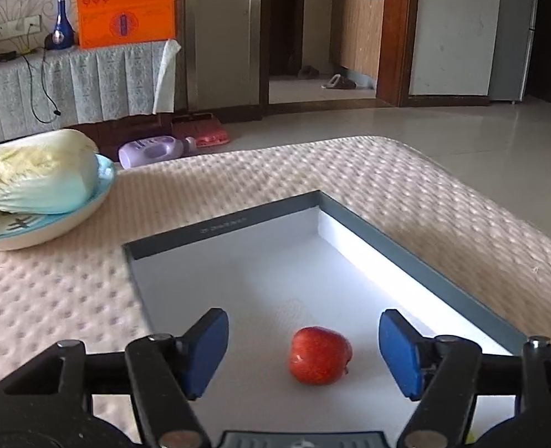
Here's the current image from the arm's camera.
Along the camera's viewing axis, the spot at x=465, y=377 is 7.7 cm out.
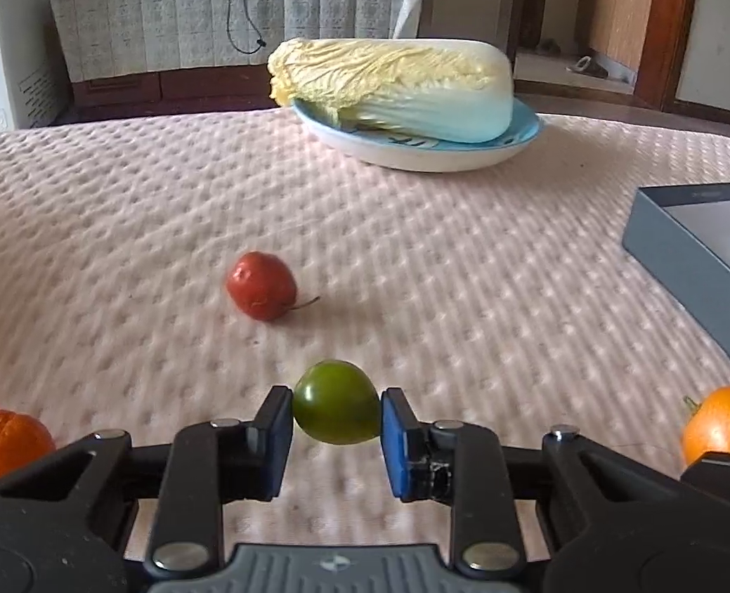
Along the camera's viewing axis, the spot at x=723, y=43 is 207.5 cm out.
